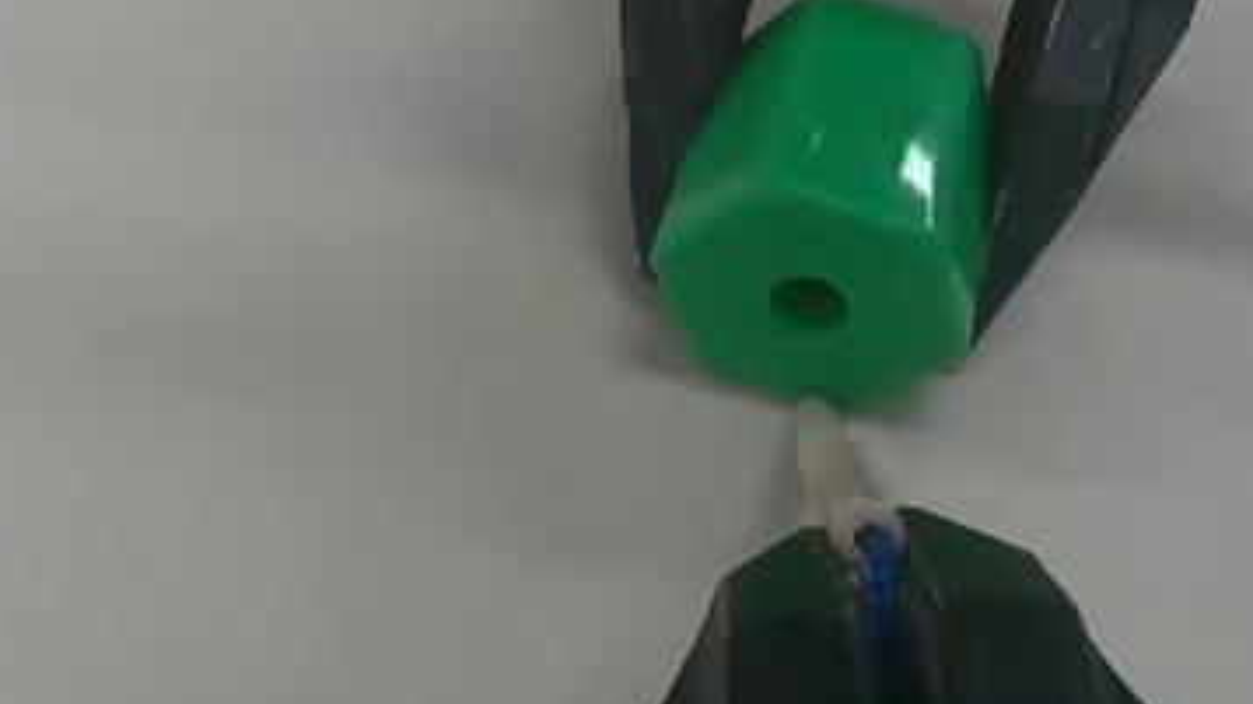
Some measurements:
will need to grip the green block at (x=817, y=257), how wide is it
Reply in plain English.
It measures about 29 millimeters.
How far is the green block at (x=817, y=257) from me, looking through this camera? Reply in plain English.
Maybe 124 millimeters.
